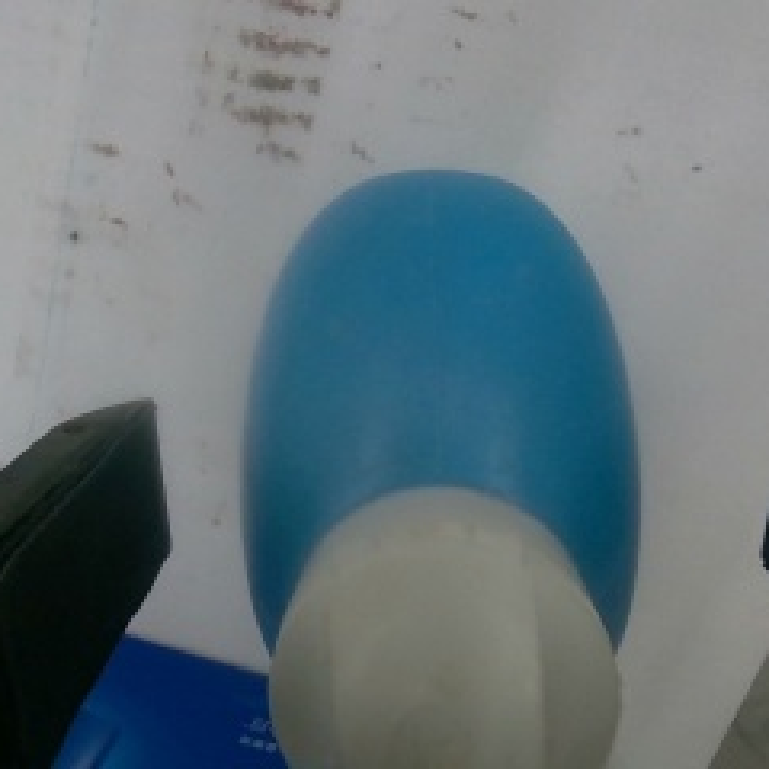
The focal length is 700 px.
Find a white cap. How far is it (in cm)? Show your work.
Pixel: (443, 664)
Opposite edges: (283, 628), (603, 628)
Size in the image = 603 - 283 = 320 px
Real size ≈ 2.9 cm
Distance = focal length * real size / size in the image = 700 * 2.9 / 320 = 6.3 cm
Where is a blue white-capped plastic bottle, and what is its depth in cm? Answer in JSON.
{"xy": [443, 488], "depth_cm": 7.3}
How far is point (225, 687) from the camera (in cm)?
26.8
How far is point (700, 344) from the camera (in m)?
0.238
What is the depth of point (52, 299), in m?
0.245
